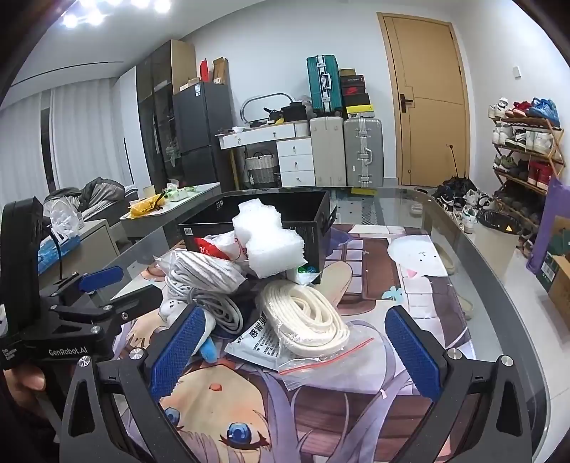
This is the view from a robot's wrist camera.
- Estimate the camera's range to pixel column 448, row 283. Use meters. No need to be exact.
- 0.21 meters
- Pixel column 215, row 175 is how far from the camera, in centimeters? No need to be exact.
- 224 centimeters
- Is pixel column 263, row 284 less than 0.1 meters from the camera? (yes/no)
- no
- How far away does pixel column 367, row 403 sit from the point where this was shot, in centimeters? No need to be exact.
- 12 centimeters
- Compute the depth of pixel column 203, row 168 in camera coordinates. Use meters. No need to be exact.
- 2.25 meters
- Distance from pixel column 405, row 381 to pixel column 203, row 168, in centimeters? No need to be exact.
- 261 centimeters
